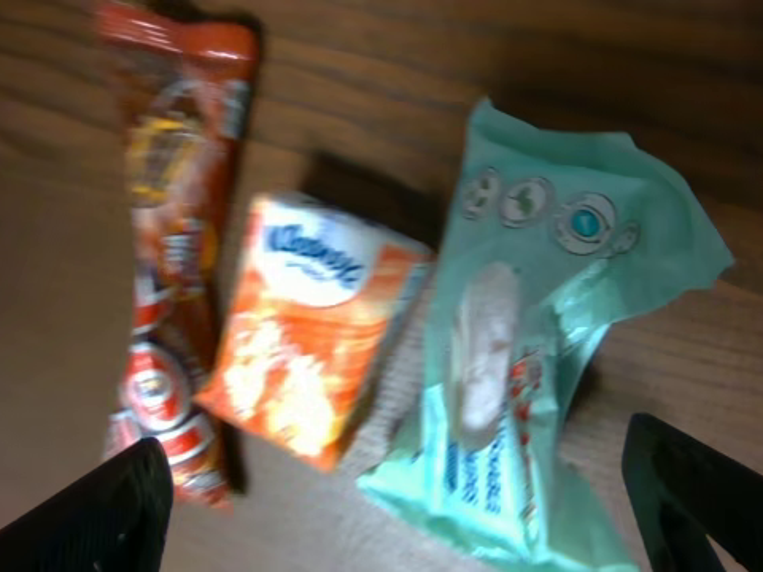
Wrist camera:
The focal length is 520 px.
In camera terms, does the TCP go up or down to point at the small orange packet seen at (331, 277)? up
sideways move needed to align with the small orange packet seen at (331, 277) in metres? left by 0.014 m
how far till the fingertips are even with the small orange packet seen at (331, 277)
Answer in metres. roughly 0.060 m
